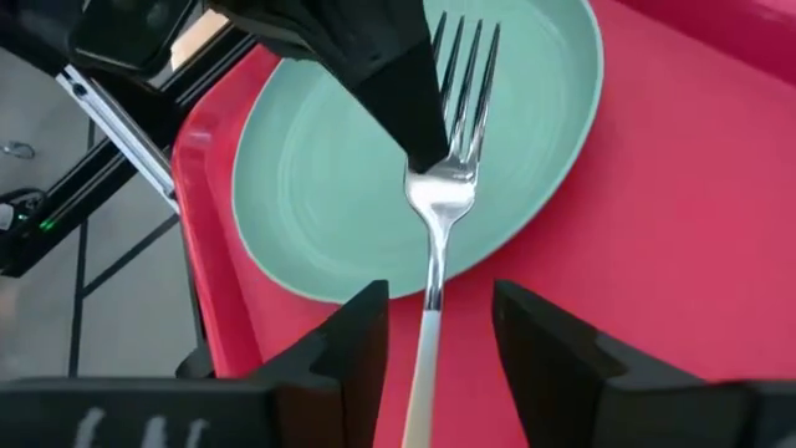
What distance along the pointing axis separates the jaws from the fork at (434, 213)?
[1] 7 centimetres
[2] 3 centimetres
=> [2] 3 centimetres
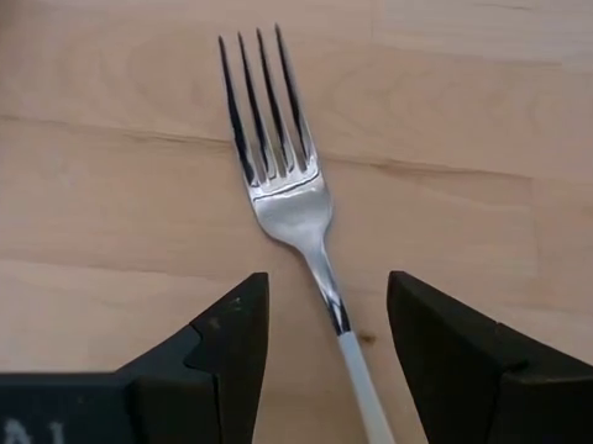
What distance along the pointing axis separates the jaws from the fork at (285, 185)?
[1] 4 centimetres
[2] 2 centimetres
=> [1] 4 centimetres
